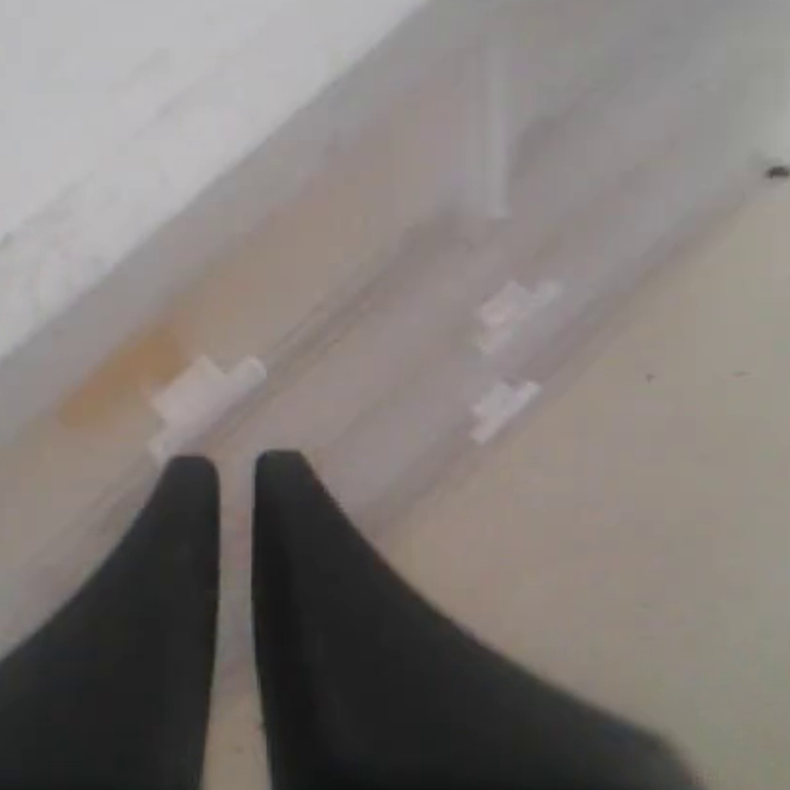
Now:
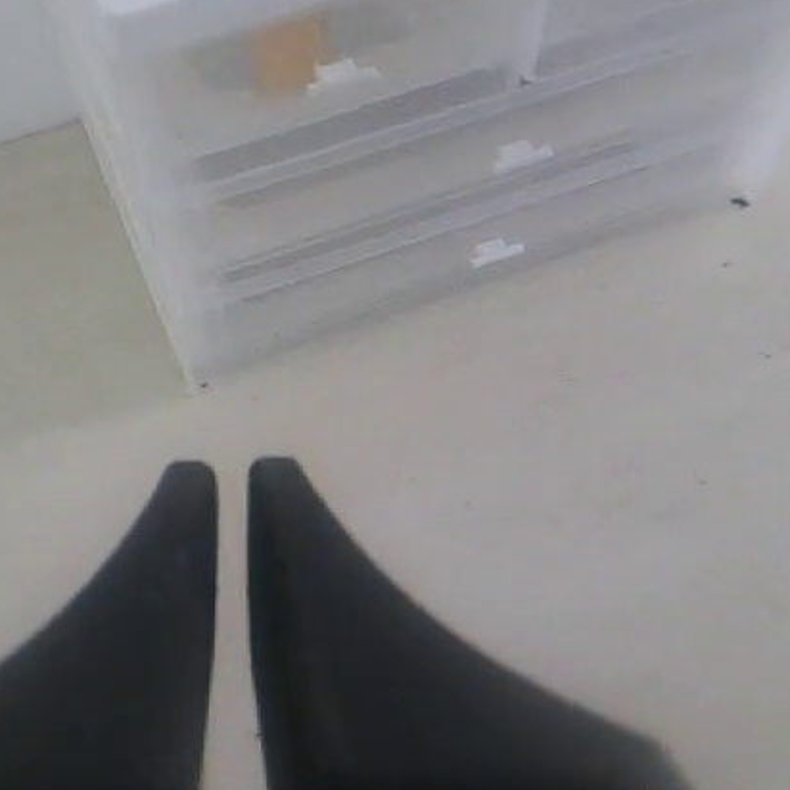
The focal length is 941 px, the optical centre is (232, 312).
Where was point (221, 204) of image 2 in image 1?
hidden
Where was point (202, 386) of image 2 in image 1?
hidden
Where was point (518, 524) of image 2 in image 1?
out of view
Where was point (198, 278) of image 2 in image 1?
hidden
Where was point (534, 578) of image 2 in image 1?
out of view
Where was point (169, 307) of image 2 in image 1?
hidden
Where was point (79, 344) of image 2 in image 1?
out of view
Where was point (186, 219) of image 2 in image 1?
hidden
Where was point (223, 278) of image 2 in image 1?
hidden
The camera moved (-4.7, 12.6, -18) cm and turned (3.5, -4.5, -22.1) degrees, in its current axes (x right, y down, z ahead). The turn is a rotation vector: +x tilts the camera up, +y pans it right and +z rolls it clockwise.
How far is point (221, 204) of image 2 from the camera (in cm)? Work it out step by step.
Same point in image 1: hidden, so can't triangulate
Depth ≈ 42.9 cm
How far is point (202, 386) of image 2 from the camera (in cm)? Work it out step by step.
Same point in image 1: hidden, so can't triangulate
Depth ≈ 51.2 cm
